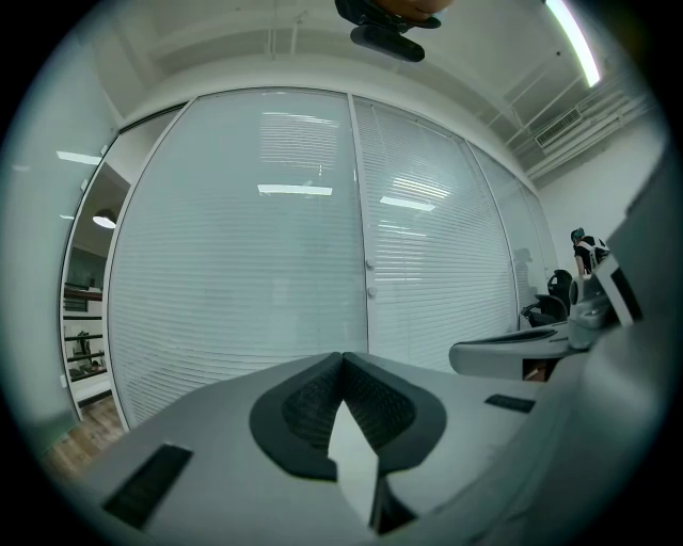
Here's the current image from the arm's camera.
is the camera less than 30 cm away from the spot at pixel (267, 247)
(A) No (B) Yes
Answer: A
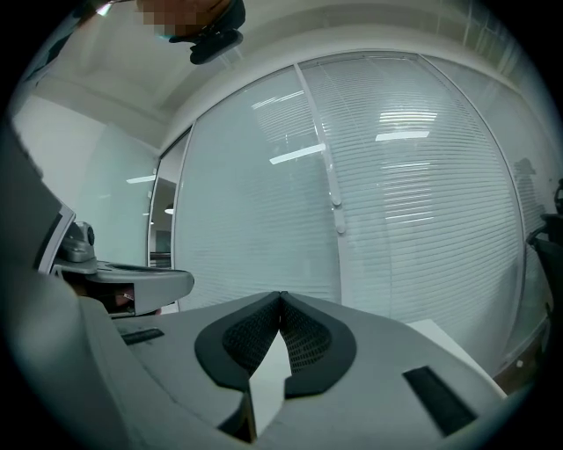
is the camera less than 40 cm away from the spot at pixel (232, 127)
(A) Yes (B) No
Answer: B
